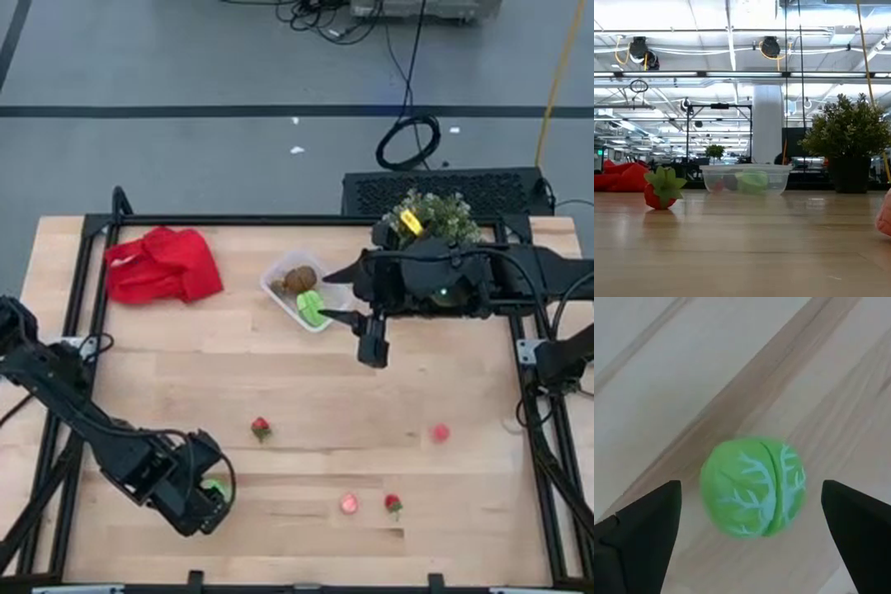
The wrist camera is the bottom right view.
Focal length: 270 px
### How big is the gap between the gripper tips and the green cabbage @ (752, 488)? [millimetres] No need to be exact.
3 millimetres.

